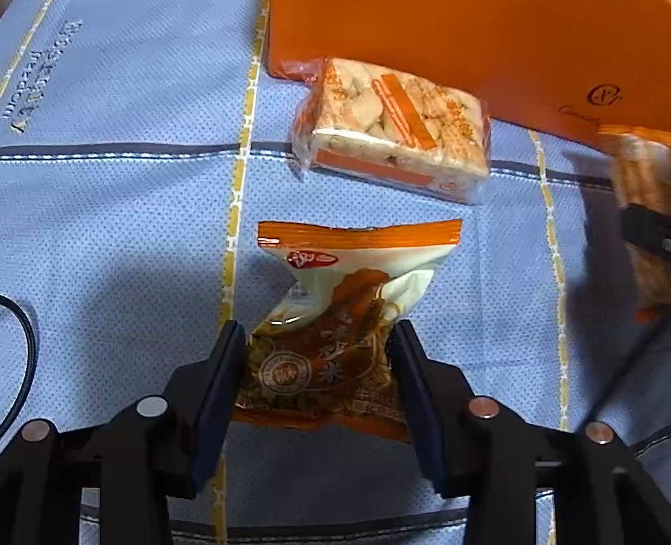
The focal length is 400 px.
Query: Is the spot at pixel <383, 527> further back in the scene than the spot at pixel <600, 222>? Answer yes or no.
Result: No.
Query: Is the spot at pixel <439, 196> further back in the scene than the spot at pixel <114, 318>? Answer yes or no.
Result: Yes.
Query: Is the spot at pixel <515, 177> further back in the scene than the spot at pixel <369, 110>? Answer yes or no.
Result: Yes.
